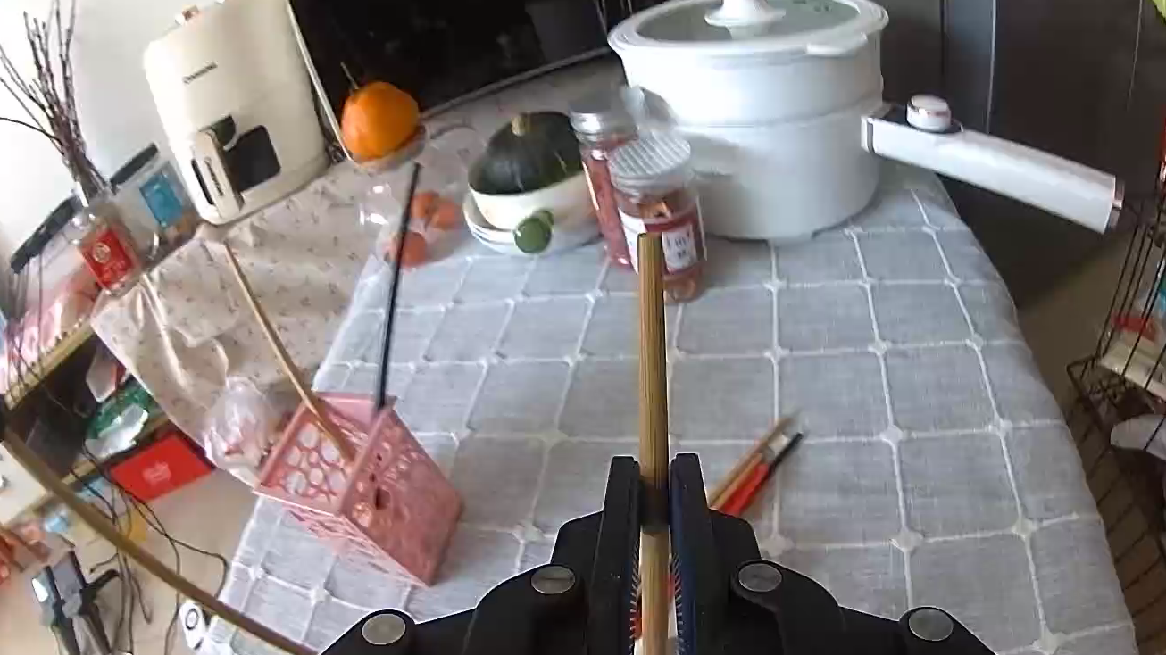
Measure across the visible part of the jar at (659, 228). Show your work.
Physical size ≈ 12.8 cm
Endpoints: (646, 132), (670, 300)
Size in the image = sqrt((670 - 646)^2 + (300 - 132)^2) = 170 px
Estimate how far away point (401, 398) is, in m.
0.406
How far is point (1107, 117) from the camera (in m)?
0.551
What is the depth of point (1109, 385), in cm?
35.8
